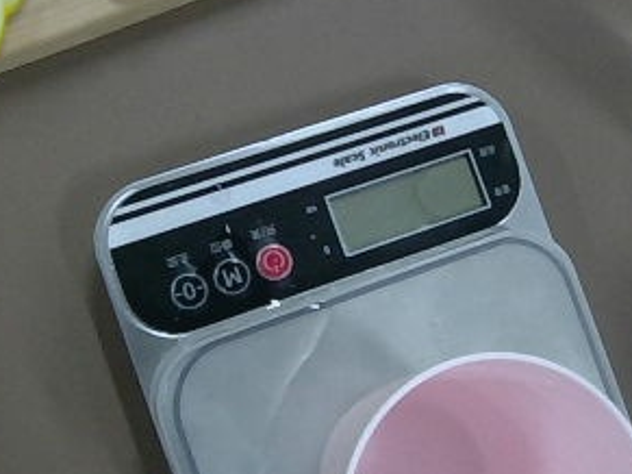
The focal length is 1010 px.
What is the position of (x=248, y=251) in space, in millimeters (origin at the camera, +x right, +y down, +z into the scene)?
(-22, 5, 328)

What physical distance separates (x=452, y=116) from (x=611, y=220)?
0.079 m

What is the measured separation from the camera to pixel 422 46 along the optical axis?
14.56 inches

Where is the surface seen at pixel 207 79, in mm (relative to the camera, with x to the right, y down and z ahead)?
(-38, -55, 353)

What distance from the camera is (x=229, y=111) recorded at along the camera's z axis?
353mm

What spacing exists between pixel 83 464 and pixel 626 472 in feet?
0.576

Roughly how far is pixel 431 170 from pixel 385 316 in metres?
0.056

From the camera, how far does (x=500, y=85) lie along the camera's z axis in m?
0.375

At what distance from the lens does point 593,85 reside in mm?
382

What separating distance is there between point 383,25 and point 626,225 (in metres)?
0.118

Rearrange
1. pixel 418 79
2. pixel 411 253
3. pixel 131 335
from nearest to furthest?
pixel 131 335 < pixel 411 253 < pixel 418 79

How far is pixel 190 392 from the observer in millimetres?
305

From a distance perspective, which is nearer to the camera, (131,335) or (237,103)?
(131,335)

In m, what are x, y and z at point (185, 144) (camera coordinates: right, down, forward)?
(-0.045, -0.032, 0.349)

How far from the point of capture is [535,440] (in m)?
0.278

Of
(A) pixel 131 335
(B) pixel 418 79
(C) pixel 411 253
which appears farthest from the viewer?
(B) pixel 418 79

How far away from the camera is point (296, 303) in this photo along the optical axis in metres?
0.321

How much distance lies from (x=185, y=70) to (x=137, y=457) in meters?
0.133

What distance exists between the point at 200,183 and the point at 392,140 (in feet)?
0.219

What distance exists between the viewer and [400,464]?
0.316 meters

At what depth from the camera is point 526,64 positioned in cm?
37.8

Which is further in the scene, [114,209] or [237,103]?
[237,103]

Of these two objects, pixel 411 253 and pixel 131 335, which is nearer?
pixel 131 335
